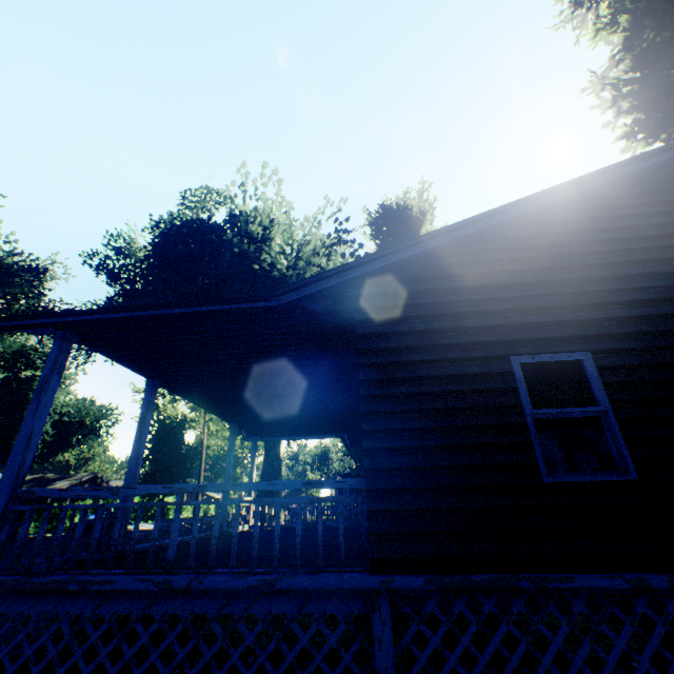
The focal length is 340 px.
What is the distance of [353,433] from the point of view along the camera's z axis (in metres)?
14.6

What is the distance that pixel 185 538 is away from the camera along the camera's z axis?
8.73 metres

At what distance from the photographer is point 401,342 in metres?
4.91

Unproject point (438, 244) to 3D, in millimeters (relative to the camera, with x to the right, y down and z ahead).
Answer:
(1497, -1358, 4965)

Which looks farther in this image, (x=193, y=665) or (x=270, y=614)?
(x=193, y=665)

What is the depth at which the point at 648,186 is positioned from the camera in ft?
18.6

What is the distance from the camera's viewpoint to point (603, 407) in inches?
167

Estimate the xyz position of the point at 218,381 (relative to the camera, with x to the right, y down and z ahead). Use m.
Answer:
(-2.86, 1.08, 8.13)

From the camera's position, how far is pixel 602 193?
5.64 metres

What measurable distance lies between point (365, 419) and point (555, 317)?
3092 millimetres

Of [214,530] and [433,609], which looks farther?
[214,530]

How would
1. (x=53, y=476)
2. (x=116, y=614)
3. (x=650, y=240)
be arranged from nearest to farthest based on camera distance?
(x=116, y=614)
(x=650, y=240)
(x=53, y=476)

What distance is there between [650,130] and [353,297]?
12686 mm

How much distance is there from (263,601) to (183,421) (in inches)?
834

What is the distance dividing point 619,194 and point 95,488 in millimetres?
9210

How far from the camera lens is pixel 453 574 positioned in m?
3.66

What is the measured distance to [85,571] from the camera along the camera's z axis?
4109mm

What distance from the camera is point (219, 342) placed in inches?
244

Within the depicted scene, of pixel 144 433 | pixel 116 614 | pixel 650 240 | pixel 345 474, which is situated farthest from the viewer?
pixel 345 474

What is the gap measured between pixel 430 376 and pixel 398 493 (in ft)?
5.12

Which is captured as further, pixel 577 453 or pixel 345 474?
pixel 345 474

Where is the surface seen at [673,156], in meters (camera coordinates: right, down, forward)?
(5.23, -2.81, 5.23)

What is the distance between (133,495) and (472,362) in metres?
7.06
